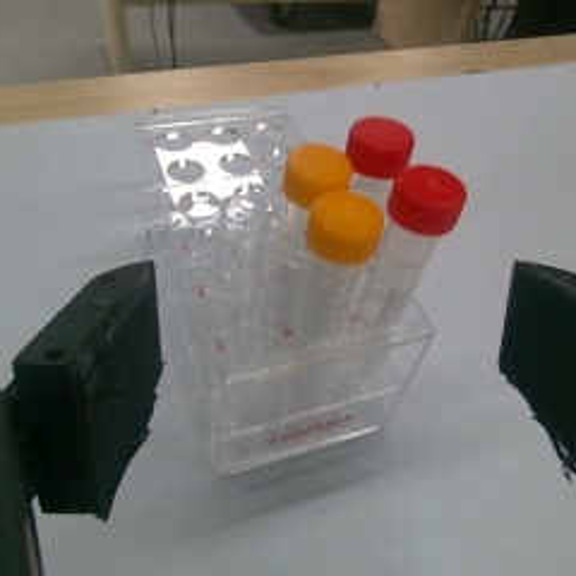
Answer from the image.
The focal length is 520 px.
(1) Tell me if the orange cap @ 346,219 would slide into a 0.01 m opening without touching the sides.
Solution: No
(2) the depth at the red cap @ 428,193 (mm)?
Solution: ~146 mm
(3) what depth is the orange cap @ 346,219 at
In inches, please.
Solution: ~5.8 in
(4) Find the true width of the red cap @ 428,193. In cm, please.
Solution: ~2.0 cm
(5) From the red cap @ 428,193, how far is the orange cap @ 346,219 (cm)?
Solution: ~2.4 cm
